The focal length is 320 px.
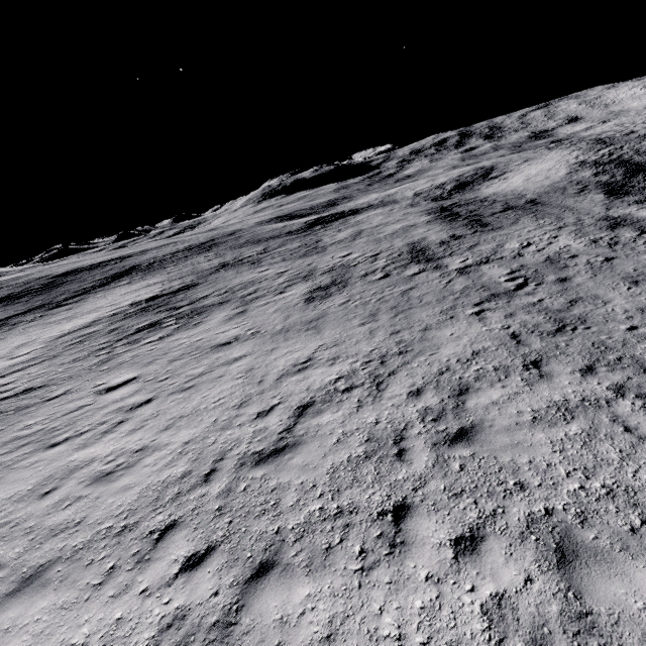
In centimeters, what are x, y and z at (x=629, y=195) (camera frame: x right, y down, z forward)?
(2430, -1013, 2562)

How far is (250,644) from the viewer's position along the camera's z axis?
3859 millimetres

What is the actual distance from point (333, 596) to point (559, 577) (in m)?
2.79

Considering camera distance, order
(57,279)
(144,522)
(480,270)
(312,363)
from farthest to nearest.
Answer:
(57,279)
(480,270)
(312,363)
(144,522)

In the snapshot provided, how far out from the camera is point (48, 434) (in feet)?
34.8

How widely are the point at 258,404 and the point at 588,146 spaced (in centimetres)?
6111

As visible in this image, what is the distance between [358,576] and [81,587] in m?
4.38

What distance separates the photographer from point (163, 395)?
11.6 meters

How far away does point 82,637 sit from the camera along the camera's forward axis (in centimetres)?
433

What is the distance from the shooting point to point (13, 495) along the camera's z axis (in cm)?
783

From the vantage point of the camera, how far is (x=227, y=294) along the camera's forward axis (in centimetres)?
2527

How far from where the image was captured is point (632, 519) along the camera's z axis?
4.41 m

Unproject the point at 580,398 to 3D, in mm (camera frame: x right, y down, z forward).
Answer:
(5580, 1627, 6988)

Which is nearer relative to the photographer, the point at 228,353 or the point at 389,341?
the point at 389,341

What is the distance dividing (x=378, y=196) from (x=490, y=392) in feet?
213

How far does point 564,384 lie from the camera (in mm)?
7574

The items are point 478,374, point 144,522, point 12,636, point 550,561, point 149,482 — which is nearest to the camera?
point 550,561

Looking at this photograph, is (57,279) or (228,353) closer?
(228,353)

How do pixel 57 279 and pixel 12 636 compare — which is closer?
pixel 12 636

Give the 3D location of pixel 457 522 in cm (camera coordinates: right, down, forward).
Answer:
(202, 299, 485)

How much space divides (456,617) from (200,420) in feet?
25.1

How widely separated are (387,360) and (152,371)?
1025 centimetres

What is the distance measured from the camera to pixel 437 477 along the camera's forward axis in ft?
18.7
